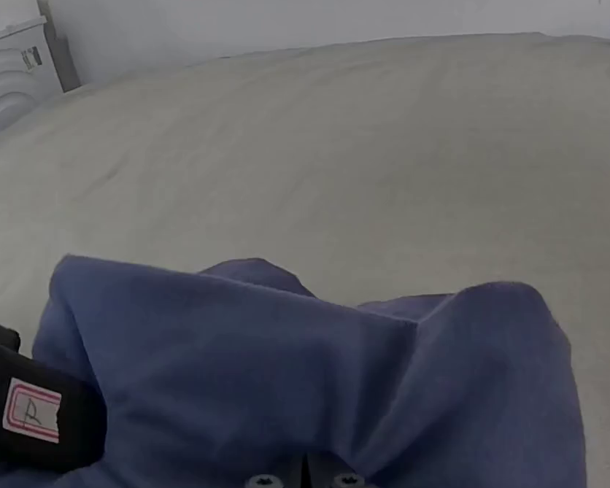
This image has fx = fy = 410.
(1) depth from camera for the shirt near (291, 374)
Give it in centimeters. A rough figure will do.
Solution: Approx. 12 cm
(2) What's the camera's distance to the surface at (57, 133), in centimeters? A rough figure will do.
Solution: Approx. 69 cm
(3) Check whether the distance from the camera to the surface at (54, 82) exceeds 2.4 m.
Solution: Nope
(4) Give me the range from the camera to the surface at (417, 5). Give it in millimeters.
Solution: Approx. 952 mm
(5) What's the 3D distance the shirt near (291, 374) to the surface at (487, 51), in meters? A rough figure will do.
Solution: Approx. 0.72 m
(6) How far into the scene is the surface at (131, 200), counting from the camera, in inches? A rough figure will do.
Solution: Approx. 13 in
